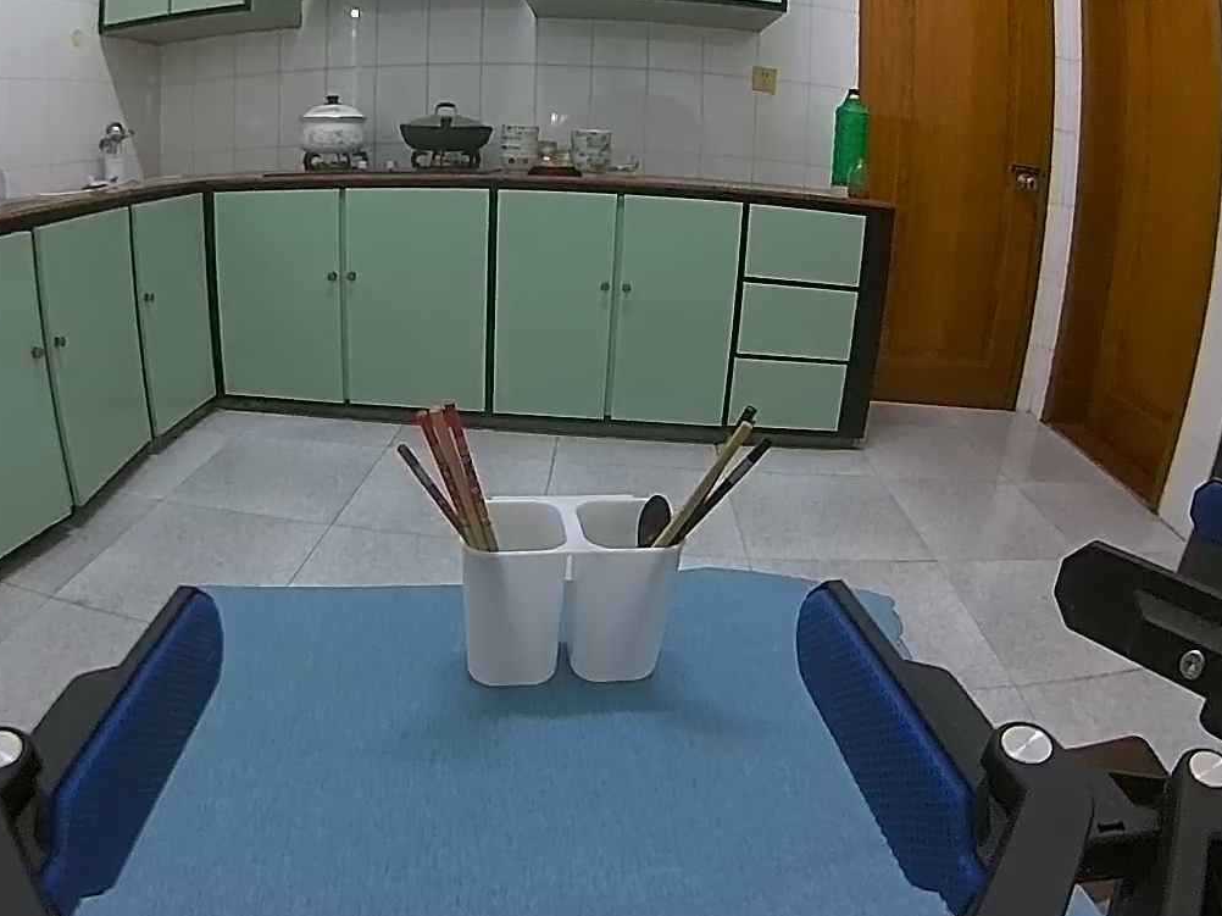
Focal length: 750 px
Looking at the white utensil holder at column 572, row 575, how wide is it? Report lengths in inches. 6 inches
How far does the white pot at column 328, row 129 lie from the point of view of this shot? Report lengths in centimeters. 230 centimeters
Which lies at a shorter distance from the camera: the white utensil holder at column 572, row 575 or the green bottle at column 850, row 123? the white utensil holder
